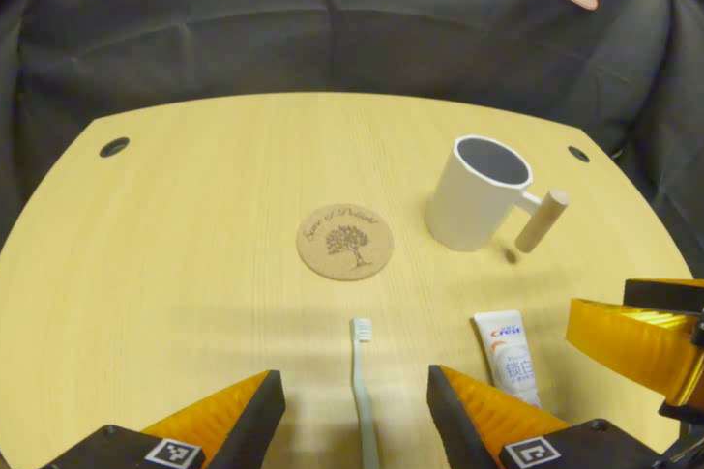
What width must the gripper clear to close on the coaster? Use centimetres. -> 9 centimeters
Please tell me the depth of the coaster as seen from the camera. Use centimetres. -> 30 centimeters
please estimate depth for the toothbrush
Use centimetres. -> 24 centimeters
